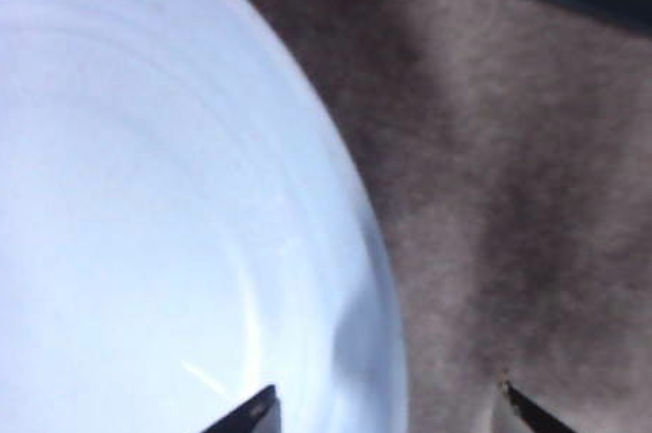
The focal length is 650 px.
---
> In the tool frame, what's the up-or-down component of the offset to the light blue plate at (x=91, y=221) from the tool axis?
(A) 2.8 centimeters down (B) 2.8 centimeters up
B
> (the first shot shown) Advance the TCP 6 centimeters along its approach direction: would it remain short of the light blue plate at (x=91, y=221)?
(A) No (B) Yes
A
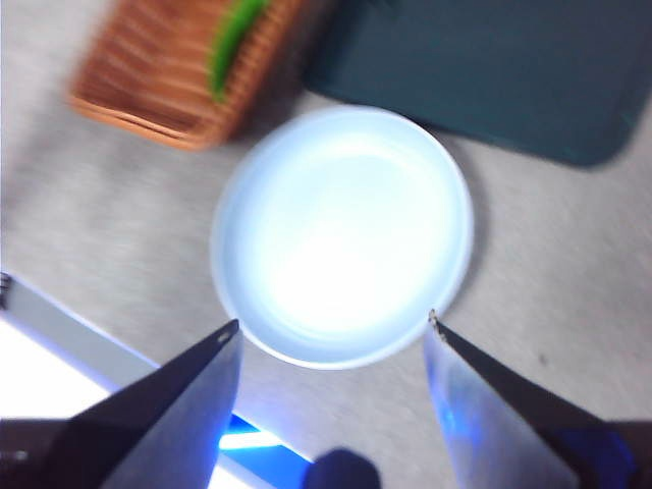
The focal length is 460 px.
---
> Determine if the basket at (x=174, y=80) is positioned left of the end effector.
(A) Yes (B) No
A
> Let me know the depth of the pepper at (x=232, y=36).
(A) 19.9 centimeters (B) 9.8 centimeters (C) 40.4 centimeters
C
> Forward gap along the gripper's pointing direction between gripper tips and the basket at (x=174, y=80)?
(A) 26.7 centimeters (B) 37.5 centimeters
B
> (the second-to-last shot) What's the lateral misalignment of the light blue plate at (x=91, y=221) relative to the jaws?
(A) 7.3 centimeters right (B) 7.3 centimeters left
B
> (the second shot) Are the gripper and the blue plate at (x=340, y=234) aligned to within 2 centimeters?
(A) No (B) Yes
A
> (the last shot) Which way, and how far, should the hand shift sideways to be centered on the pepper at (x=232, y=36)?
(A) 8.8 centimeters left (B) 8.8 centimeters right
A
